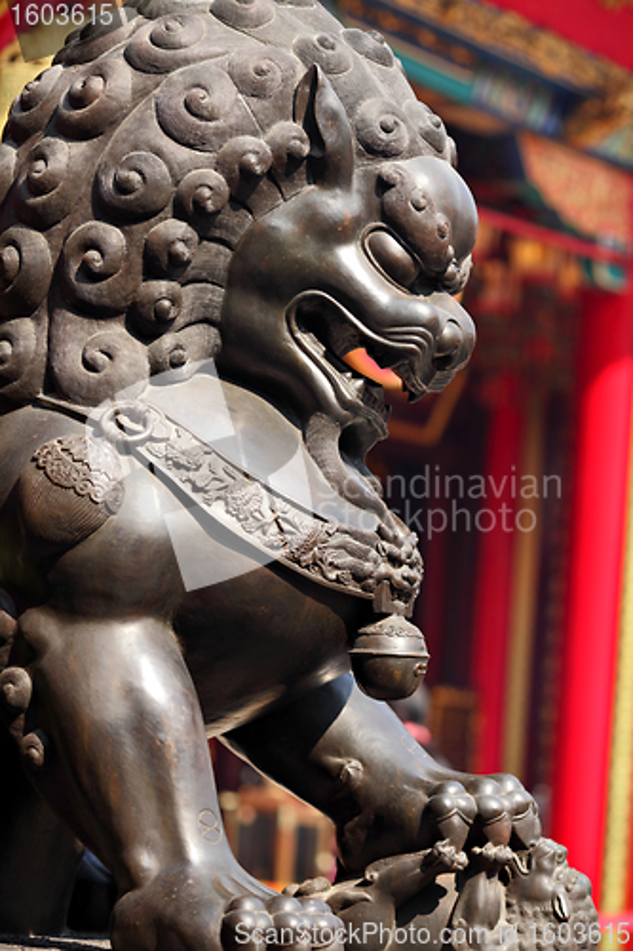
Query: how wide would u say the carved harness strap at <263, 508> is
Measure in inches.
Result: About 3.4 inches.
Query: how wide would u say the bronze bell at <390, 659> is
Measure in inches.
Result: About 4.6 inches.
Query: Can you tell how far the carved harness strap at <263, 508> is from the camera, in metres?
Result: About 2.639 metres.
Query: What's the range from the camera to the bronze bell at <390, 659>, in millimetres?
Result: About 2707 millimetres.
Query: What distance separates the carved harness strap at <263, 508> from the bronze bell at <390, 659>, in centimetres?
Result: About 30.5 centimetres.
